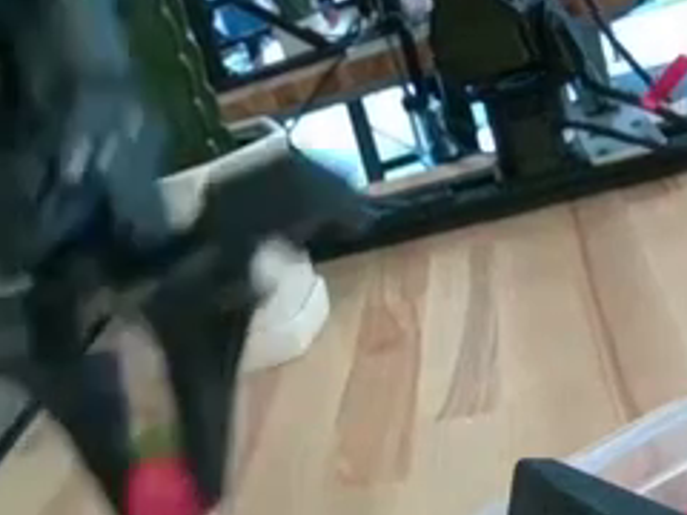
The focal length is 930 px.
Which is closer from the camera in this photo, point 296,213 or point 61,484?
point 296,213

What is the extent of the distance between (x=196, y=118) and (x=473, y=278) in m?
0.212

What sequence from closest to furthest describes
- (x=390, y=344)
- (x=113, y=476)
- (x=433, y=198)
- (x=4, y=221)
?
1. (x=4, y=221)
2. (x=113, y=476)
3. (x=390, y=344)
4. (x=433, y=198)

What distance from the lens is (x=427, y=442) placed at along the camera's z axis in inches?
18.25

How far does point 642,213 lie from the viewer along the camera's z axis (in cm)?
66.5

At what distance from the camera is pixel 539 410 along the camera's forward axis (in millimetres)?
463

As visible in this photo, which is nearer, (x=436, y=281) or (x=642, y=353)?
(x=642, y=353)

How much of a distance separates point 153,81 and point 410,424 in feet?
0.864

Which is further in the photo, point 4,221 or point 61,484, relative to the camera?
point 61,484

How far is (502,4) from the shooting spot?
2.118 feet

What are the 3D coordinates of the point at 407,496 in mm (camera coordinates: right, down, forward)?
(28, 108, 423)

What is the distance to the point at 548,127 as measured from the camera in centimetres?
72.4

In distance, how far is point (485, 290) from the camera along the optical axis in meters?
0.618

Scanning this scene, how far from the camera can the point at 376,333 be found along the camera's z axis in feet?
1.979

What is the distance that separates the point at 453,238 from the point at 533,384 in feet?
0.833

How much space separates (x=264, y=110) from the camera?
181.8 cm

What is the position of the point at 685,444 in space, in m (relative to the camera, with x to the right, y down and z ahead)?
(0.096, 0.054, 0.284)

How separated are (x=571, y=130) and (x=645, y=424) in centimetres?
47.4

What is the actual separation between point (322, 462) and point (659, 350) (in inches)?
6.79

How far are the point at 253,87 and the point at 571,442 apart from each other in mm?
1497

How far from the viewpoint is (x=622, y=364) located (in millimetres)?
483

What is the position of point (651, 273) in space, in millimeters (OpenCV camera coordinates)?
(172, 11, 574)

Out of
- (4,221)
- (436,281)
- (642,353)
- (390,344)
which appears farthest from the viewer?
(436,281)
